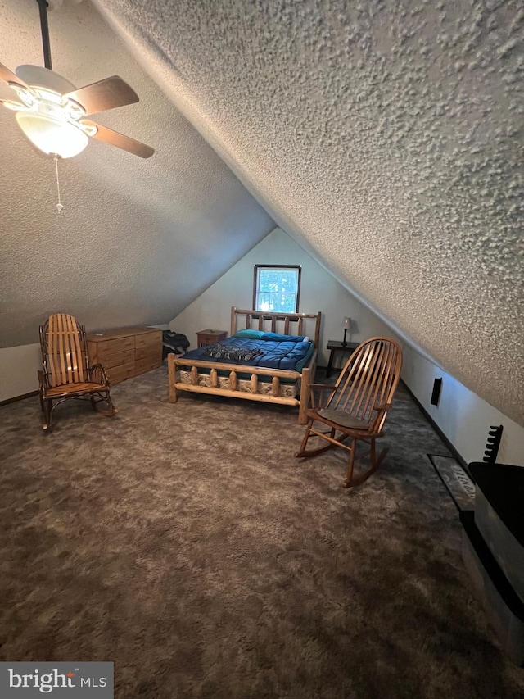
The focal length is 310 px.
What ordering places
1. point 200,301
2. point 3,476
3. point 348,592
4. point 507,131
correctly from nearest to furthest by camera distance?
1. point 507,131
2. point 348,592
3. point 3,476
4. point 200,301

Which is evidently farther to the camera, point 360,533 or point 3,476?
point 3,476

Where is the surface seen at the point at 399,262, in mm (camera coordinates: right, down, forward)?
(400, -252, 890)

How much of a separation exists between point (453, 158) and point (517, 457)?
2110 millimetres

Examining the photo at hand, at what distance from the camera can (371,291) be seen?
187 centimetres

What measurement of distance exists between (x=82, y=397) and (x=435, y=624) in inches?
156

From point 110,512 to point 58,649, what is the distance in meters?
0.75

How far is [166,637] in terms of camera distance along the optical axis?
4.10 feet

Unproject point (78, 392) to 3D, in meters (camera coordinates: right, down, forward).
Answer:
(-1.82, 0.42, 3.05)

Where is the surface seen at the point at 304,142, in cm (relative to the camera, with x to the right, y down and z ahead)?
(9, -43, 64)

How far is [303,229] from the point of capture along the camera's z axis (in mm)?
1936

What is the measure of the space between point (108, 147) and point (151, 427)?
2363mm

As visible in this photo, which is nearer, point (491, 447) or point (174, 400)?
point (491, 447)

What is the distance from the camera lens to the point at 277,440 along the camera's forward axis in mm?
2875

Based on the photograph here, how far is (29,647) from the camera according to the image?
1.19 metres

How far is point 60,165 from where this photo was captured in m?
2.04

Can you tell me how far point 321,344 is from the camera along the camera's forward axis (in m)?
5.47

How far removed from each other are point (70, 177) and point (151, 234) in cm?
111

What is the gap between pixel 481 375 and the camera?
4.16ft

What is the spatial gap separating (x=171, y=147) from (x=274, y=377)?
2256mm

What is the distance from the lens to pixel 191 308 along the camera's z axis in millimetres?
6031

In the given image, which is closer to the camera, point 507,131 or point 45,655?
point 507,131

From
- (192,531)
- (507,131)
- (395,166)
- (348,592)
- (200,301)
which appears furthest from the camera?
(200,301)
